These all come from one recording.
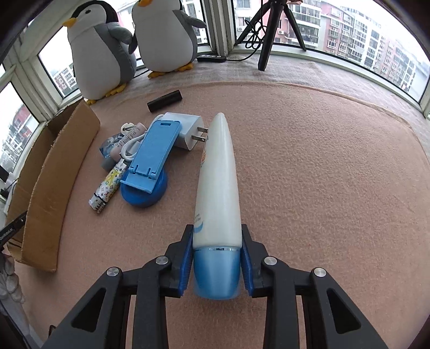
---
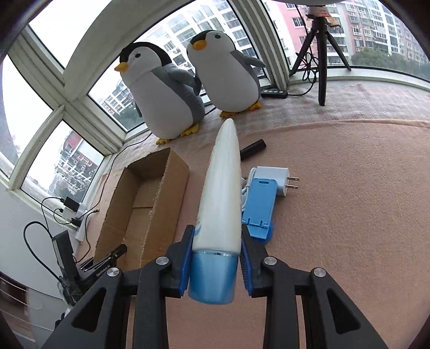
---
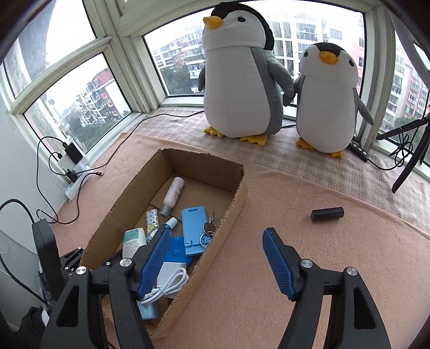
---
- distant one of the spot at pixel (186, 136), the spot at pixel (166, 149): the spot at pixel (186, 136)
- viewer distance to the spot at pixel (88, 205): 34.0 centimetres
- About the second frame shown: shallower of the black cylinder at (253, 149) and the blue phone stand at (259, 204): the blue phone stand
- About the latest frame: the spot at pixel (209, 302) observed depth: 17.6 centimetres
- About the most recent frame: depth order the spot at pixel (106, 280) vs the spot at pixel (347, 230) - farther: the spot at pixel (347, 230)
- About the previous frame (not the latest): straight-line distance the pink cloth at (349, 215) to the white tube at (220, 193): 17.4 centimetres
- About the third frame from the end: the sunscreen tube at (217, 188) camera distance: 11.1 centimetres
